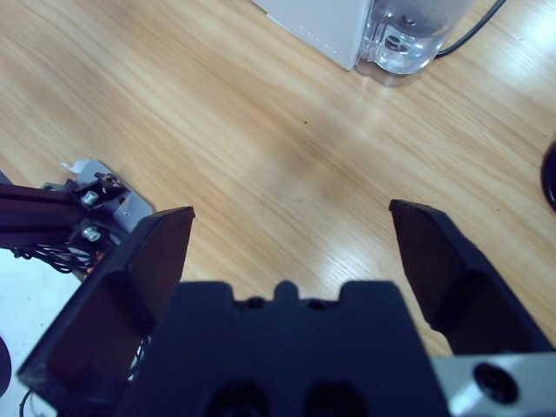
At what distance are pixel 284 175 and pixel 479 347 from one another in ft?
0.84

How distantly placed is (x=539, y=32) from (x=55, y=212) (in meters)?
0.56

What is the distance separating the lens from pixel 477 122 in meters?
0.28

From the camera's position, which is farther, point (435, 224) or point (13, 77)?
point (13, 77)

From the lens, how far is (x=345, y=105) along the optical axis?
298mm

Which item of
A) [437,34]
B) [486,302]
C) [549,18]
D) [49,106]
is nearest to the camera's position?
[486,302]

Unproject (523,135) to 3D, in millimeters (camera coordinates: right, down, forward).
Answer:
(260, -94, 276)

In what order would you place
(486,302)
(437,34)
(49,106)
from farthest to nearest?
(49,106) → (437,34) → (486,302)

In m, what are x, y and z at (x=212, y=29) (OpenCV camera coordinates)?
(-0.091, -0.239, 0.319)

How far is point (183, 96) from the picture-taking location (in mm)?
320

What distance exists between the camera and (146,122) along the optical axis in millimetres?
324

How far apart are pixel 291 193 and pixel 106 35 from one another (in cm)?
32.8

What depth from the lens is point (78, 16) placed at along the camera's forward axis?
0.34 meters

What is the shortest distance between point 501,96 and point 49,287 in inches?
23.63

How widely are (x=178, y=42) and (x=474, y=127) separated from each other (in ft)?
1.20

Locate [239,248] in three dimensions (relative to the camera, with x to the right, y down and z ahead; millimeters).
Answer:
(-55, 33, 307)

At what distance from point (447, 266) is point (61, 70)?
0.49 metres

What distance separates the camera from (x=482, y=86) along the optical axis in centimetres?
28.2

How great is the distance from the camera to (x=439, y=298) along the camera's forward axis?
0.269 feet

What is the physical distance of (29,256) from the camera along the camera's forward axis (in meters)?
0.26

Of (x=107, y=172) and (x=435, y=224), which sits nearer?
(x=435, y=224)

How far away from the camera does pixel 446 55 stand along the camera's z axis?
285 millimetres

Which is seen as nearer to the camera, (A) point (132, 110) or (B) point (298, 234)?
(B) point (298, 234)
